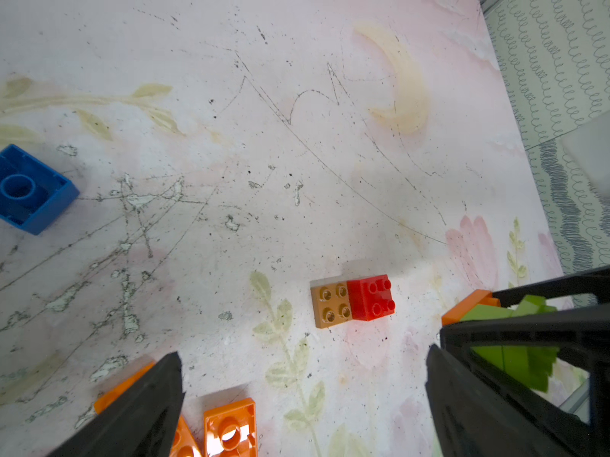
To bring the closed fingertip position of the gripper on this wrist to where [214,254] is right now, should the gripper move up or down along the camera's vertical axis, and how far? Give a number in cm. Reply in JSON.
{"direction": "up", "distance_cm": 3.0}

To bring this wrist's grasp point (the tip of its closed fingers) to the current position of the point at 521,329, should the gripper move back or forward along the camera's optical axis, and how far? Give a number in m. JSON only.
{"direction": "forward", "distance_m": 0.018}

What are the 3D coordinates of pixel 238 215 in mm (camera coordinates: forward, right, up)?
(207, -54, 10)

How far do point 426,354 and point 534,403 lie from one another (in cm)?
16.3

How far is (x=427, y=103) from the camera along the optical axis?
368mm

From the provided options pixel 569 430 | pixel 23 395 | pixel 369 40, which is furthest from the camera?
pixel 369 40

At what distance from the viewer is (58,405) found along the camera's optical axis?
0.460ft

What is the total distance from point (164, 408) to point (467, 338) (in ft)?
0.461

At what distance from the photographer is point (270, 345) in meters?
0.198

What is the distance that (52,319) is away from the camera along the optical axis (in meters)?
0.146

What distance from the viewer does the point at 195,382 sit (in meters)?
0.171

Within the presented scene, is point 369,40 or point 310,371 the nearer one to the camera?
point 310,371

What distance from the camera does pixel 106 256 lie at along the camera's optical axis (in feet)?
0.533

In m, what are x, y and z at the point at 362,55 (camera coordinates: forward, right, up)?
(0.323, 0.074, 0.208)

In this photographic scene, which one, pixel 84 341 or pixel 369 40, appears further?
pixel 369 40

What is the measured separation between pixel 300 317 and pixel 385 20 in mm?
399

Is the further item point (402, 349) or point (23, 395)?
point (402, 349)

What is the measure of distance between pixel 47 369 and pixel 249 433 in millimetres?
120

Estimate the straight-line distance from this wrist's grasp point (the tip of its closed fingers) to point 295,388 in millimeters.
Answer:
124

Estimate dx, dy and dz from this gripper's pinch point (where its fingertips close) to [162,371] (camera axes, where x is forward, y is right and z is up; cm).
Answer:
(-1.2, -4.7, 0.5)

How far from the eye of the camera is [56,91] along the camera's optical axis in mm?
167

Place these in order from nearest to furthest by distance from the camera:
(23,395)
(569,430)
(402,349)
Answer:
(569,430), (23,395), (402,349)

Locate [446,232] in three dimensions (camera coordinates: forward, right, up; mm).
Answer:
(326, 180, -4)

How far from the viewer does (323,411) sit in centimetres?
20.7

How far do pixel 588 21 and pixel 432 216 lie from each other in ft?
1.684

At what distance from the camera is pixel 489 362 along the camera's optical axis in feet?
0.441

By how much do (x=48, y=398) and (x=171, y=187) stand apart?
129mm
